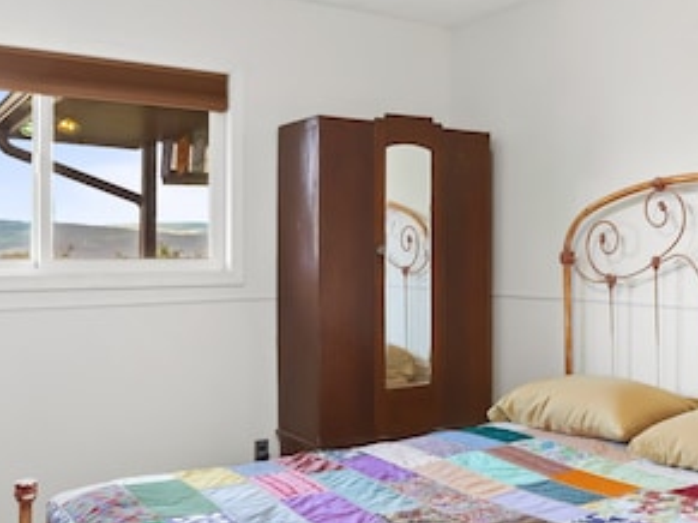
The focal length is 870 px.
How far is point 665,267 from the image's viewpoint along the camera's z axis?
137 inches

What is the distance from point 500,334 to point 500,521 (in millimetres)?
2104

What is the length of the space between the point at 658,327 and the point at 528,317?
81 centimetres

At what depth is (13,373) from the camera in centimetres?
378

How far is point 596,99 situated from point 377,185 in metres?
1.07

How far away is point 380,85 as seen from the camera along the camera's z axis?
15.0 ft

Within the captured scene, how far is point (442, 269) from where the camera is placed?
4.20 metres

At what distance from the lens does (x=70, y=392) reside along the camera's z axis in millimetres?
3883

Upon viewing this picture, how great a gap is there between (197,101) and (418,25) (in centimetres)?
131

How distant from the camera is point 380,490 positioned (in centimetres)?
268

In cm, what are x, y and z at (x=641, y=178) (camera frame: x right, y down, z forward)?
(126, -35, 359)

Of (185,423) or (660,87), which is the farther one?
(185,423)

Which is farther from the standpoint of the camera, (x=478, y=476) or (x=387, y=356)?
(x=387, y=356)

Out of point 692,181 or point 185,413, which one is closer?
point 692,181

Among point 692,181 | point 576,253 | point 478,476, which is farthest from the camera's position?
point 576,253

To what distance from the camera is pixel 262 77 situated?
4252 mm

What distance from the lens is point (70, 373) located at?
389 centimetres

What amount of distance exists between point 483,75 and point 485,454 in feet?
7.35

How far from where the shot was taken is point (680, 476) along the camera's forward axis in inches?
105

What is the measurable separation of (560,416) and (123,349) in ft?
6.26

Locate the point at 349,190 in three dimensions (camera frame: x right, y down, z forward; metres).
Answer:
(0.01, -0.32, 3.95)

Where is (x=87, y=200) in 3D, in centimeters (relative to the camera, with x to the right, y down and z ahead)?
(-112, -27, 405)

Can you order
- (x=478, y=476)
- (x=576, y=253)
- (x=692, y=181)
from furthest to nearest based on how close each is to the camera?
(x=576, y=253) → (x=692, y=181) → (x=478, y=476)
